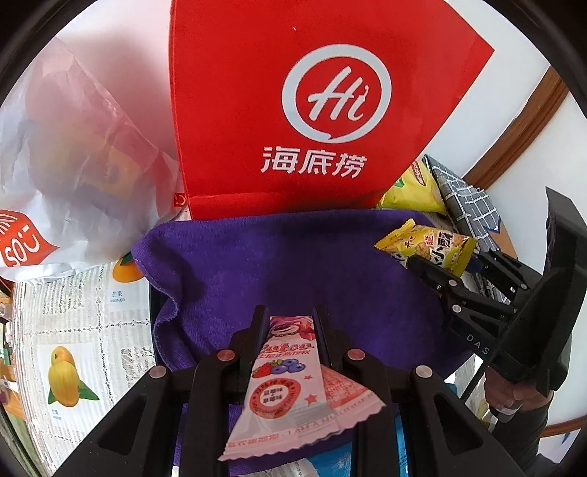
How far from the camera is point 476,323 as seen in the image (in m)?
0.10

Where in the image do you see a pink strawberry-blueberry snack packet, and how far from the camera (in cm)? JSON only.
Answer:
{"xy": [290, 389], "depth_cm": 6.0}

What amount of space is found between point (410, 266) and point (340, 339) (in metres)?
0.12

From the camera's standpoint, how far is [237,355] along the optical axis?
3.05 inches

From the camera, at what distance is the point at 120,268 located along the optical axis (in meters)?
0.18

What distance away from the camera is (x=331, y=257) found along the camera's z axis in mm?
238

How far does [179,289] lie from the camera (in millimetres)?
166

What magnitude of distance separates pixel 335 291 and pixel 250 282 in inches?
3.36

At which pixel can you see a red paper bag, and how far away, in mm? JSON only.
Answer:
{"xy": [294, 110], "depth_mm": 131}

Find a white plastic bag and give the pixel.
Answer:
(73, 165)

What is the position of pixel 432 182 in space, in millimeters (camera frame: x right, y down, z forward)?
(255, -128, 327)

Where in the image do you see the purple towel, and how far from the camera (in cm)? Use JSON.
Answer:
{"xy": [294, 257], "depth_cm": 22.7}

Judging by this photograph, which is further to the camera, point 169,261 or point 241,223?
point 241,223

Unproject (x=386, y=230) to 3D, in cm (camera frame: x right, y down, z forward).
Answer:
(12.2, -3.0, 26.4)

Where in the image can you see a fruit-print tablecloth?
[73, 330]

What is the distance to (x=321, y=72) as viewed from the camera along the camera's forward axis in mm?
107

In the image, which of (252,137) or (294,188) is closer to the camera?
(252,137)

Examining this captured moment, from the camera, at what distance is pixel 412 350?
0.682ft

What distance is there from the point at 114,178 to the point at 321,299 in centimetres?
21.2

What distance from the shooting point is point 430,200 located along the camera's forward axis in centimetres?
30.9

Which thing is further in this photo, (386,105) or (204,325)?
(204,325)

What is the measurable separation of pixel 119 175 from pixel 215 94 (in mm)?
95
